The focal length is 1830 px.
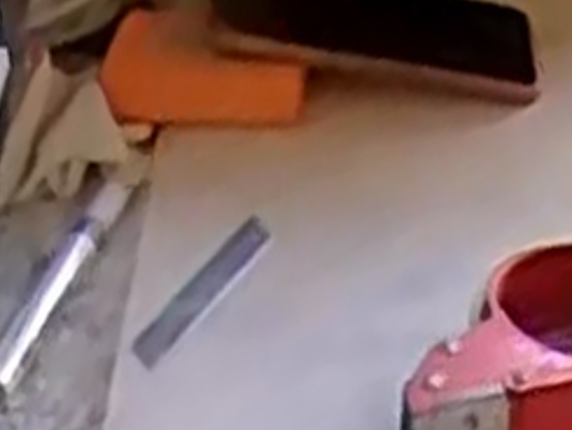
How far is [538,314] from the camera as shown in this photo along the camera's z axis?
2.257 feet

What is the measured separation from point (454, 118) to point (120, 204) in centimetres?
16.3

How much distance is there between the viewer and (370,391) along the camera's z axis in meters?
0.73

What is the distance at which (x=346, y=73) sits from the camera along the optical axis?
87.0cm

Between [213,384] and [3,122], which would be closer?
[213,384]

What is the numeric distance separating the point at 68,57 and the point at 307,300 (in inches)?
8.39

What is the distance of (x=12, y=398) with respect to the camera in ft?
2.44

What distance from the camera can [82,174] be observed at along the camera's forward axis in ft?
2.75

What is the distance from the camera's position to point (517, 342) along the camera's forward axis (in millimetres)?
651

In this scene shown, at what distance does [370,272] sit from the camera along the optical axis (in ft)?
2.56

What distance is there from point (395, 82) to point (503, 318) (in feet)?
0.76

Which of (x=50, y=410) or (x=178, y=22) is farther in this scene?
(x=178, y=22)

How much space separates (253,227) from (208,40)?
0.11m

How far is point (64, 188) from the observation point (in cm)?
83.6

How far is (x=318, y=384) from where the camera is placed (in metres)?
0.74

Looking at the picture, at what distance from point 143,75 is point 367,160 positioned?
0.11m

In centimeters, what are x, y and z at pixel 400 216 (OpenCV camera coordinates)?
(5.0, 0.1, 81.3)

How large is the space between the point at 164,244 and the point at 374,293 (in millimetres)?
96

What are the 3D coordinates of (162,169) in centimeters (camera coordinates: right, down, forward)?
(-5.7, -2.1, 83.7)

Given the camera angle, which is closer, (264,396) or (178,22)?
(264,396)

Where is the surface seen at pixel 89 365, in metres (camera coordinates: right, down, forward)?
(-0.080, 0.061, 0.743)
